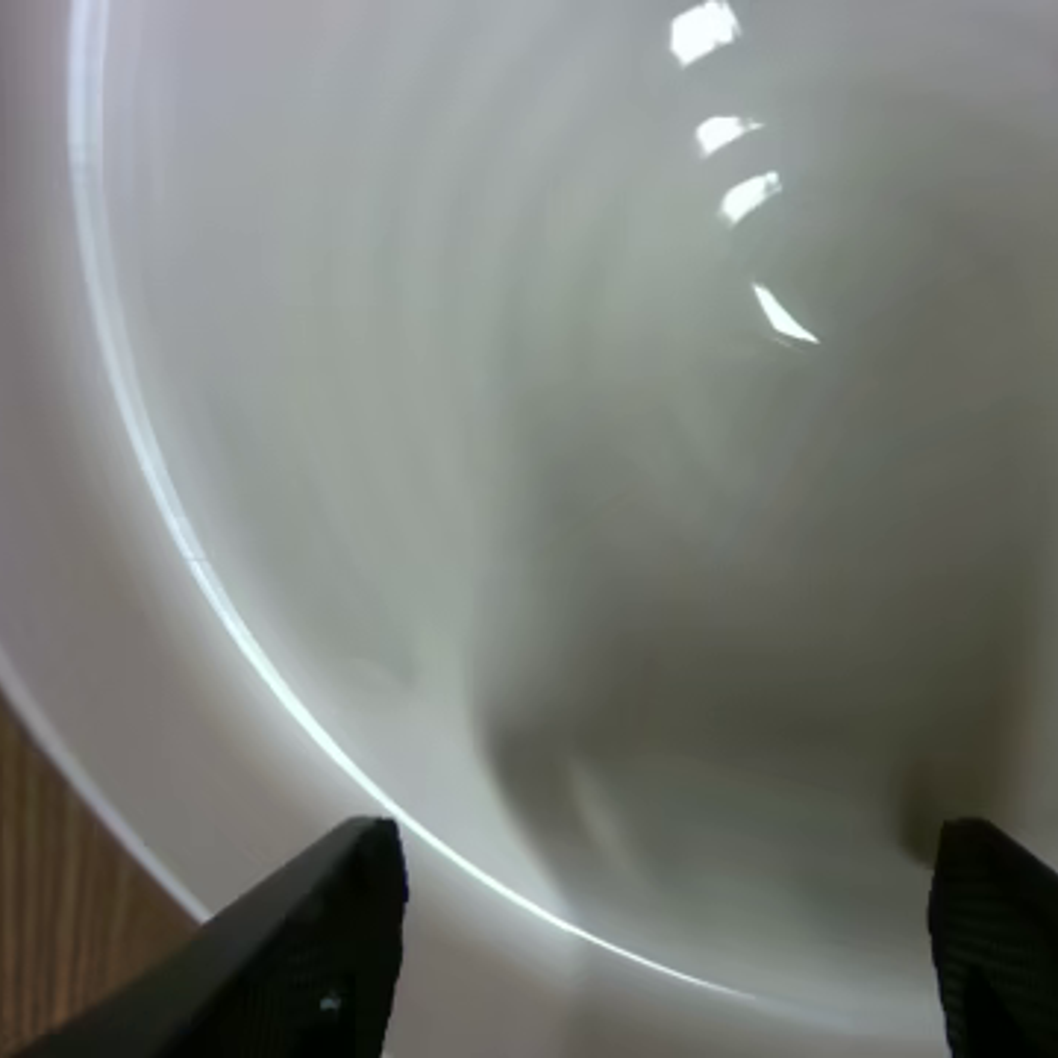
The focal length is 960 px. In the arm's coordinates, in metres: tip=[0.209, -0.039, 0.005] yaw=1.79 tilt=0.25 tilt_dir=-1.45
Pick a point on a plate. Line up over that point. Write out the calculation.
Plate: at (900, 442)
Where the gripper would land: (690, 767)
Gap right in the picture ≈ 0.019 m
Gap up in the picture ≈ 0.041 m
Picture right, in the arm's axes = (cos(yaw), sin(yaw)) = (cos(1.79), sin(1.79)) = (-0.217, 0.976)
Picture up, in the arm's axes = (-sin(yaw), cos(yaw)) = (-0.976, -0.217)
Move = gap right × picture right + gap up × picture up = 0.019 × (-0.217, 0.976) + 0.041 × (-0.976, -0.217) = (-0.044, 0.010) m
Target = tip + move = (0.209, -0.039) + (-0.044, 0.010) = (0.165, -0.029) m
Distance to move = √((-0.044)² + 0.010²) = 0.045 m
Lined up before moving (within 0.02 m)? 0.045 ≥ 0.02, so no
